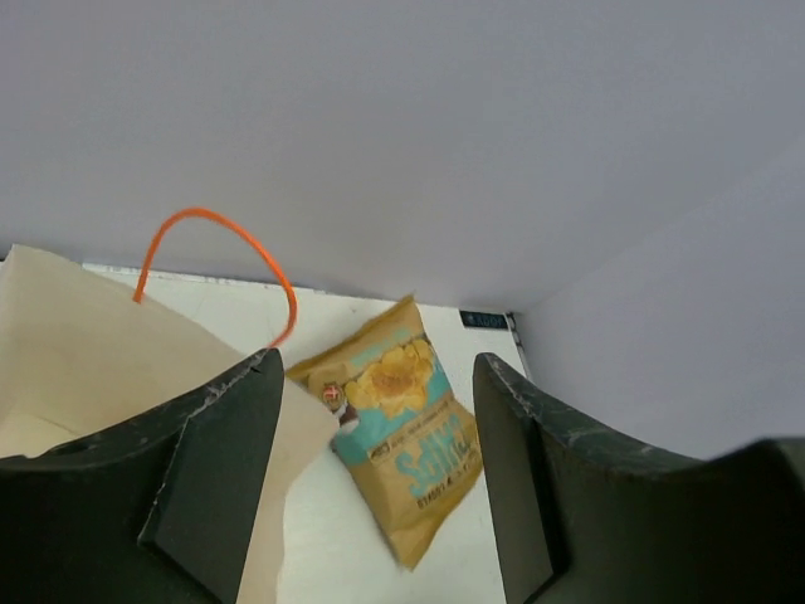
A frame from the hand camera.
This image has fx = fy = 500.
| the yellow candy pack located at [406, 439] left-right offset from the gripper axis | Right: 2 centimetres. |
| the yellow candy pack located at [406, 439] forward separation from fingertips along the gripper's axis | 16 centimetres. |
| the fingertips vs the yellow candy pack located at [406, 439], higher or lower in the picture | Higher. |
